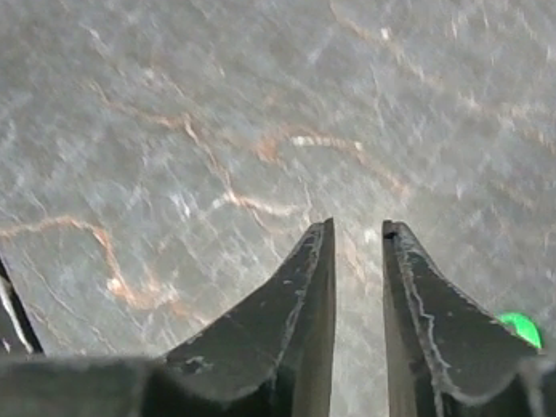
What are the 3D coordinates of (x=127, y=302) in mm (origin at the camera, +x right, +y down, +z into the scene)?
(-66, 41, 325)

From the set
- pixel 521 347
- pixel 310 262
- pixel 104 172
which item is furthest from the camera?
pixel 104 172

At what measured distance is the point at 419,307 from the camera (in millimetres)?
97

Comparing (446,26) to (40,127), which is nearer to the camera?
(446,26)

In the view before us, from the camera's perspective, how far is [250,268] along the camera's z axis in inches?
12.15

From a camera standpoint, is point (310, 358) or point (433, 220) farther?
point (433, 220)

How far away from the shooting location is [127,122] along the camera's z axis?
35.0 cm

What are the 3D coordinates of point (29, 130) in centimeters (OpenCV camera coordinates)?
(-12.5, -4.0, 36.8)

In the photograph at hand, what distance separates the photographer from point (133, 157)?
1.127 ft

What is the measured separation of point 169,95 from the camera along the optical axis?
346mm

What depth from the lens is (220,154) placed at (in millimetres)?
328

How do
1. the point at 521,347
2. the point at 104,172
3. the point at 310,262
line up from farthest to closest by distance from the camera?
the point at 104,172, the point at 310,262, the point at 521,347

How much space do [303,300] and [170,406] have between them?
0.195 feet

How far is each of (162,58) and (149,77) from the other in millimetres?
12

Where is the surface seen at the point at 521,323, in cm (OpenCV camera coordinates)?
(9.4, 4.4, 26.1)

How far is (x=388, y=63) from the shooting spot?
1.024 feet

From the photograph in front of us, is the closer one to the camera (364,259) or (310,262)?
(310,262)

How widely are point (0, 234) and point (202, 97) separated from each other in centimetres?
11.9

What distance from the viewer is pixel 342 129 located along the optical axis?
311 mm

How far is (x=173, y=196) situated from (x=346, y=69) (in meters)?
0.100

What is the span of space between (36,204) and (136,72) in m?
0.081

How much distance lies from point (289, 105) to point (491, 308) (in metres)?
0.130

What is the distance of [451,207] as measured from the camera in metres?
0.286
